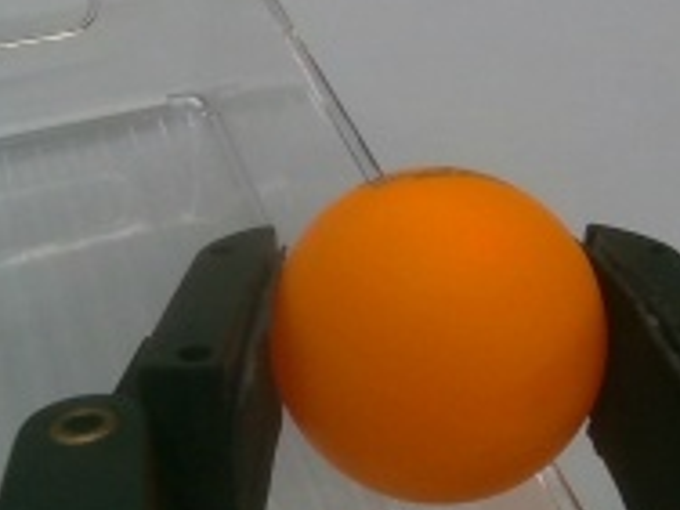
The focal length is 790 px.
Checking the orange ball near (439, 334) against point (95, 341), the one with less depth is the orange ball near (439, 334).
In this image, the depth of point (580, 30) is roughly 331 millimeters.
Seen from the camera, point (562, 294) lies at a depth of 79 millimeters.
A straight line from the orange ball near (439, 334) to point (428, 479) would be 17 millimeters long.
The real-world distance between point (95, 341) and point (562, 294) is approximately 170 millimeters.
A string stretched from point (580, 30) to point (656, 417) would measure 288 millimeters.
